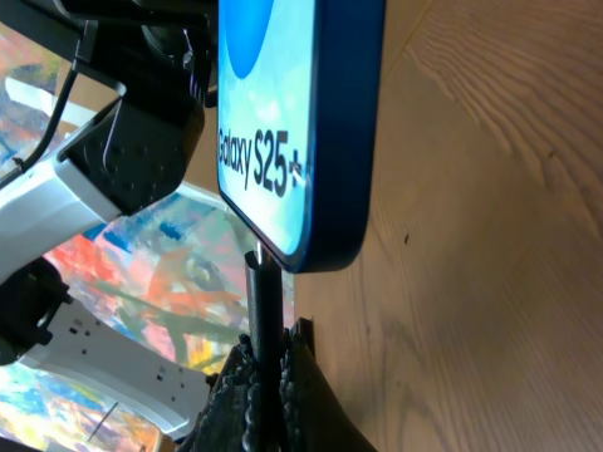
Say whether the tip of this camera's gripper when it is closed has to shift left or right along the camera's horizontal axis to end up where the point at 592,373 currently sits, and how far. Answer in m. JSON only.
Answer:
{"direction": "right", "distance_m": 0.186}

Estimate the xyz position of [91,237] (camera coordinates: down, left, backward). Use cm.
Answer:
(3.2, 55.7, -102.5)

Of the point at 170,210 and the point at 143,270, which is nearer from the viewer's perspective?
the point at 170,210

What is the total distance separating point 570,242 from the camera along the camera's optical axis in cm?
31.1

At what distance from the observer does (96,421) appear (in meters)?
1.535

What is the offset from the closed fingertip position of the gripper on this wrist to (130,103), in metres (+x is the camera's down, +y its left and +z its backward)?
(-0.100, 0.081, -0.115)

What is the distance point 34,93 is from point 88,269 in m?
0.492

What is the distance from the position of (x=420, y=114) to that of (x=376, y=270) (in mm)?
237

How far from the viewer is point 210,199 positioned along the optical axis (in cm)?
95.4

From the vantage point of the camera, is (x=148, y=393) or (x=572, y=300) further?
(x=148, y=393)

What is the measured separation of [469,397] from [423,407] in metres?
0.054

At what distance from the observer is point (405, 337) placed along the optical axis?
0.442 metres

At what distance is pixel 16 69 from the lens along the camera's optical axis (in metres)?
0.782

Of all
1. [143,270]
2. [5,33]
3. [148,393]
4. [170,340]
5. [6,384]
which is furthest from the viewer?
[6,384]

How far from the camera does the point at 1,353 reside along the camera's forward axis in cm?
32.7

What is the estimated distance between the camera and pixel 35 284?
359 mm

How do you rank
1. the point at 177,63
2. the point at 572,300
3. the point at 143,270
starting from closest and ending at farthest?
the point at 177,63 → the point at 572,300 → the point at 143,270

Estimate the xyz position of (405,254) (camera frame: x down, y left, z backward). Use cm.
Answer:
(3.4, -12.2, -50.2)

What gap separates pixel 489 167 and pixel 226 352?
1062 mm

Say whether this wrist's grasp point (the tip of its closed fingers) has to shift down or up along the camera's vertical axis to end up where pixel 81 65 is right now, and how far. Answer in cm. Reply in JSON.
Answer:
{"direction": "up", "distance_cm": 11.8}

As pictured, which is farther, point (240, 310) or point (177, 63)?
point (240, 310)

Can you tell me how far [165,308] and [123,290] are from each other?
0.130 m

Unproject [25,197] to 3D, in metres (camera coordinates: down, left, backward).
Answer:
(-0.018, 0.172, -0.237)

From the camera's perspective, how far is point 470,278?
0.389 metres

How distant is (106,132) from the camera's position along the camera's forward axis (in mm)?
219

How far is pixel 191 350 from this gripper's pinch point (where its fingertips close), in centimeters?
129.3

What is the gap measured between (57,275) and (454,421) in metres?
0.381
